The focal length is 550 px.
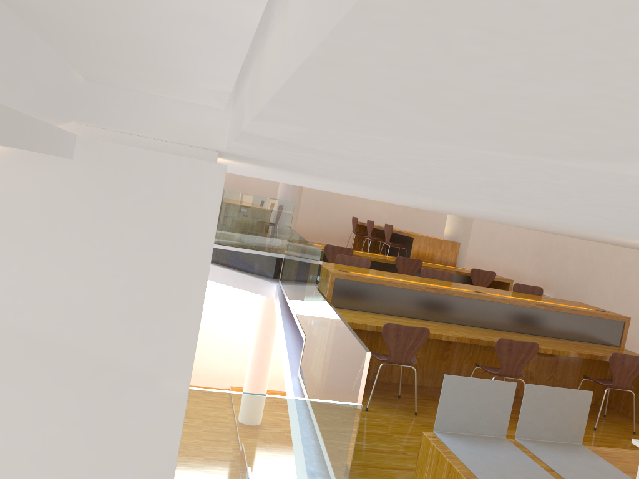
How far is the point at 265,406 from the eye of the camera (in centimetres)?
276

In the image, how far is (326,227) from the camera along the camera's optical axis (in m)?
11.8

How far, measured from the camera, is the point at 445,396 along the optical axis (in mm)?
3091

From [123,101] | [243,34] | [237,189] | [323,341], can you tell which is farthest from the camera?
[237,189]

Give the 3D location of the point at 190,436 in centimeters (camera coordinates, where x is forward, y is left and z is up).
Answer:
(269, 63, -96)

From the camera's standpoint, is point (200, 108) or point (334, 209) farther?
point (334, 209)

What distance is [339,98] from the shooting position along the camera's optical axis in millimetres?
413

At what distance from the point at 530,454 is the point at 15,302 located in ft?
9.16

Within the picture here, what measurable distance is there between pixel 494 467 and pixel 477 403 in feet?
1.42

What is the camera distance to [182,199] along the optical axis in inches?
48.3

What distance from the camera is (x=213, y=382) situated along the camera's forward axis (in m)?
11.6

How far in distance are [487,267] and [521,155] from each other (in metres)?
11.0

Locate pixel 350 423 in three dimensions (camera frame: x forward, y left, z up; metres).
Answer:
(2.87, -0.16, -0.96)

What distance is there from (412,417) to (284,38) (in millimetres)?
4164

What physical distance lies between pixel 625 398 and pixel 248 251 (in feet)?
15.9

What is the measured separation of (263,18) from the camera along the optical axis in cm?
71

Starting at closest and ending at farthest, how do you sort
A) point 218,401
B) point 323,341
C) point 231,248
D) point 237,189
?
point 218,401 < point 323,341 < point 231,248 < point 237,189

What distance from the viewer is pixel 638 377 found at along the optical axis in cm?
529

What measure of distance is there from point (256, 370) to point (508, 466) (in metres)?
7.48

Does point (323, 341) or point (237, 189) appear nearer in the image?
point (323, 341)

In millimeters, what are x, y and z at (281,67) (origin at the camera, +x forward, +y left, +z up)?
(431, 30, 134)

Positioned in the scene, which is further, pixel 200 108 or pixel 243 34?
pixel 200 108

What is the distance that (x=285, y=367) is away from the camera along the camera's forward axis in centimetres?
542
